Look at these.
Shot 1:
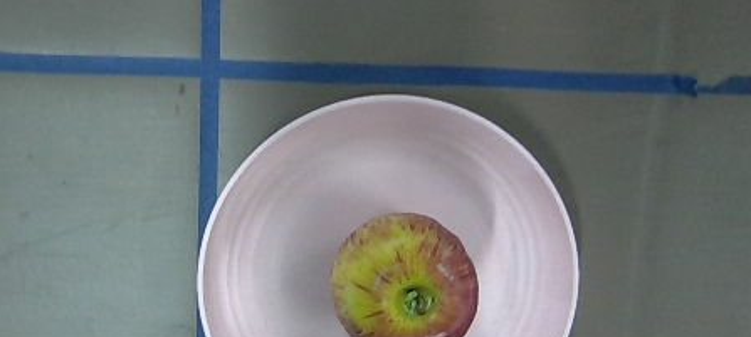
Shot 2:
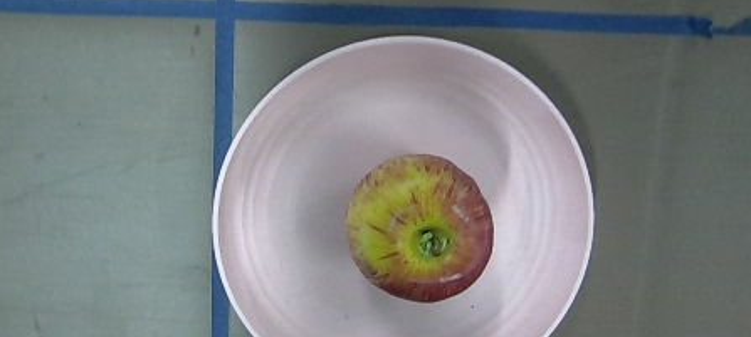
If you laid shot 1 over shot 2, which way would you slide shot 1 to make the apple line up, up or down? Up.
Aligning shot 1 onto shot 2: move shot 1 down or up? Up.
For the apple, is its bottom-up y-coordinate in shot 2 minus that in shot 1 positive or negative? Positive.
